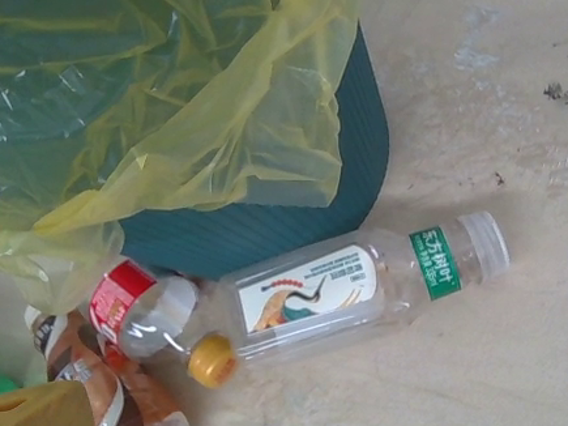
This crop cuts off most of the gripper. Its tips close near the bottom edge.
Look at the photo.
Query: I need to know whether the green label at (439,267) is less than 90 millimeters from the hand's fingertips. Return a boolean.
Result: False
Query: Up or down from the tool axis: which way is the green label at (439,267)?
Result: down
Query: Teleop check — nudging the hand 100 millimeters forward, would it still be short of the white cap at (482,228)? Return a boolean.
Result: True
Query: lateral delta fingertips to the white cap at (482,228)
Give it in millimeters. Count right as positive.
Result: 76
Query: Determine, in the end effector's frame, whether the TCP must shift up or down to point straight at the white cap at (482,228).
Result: down
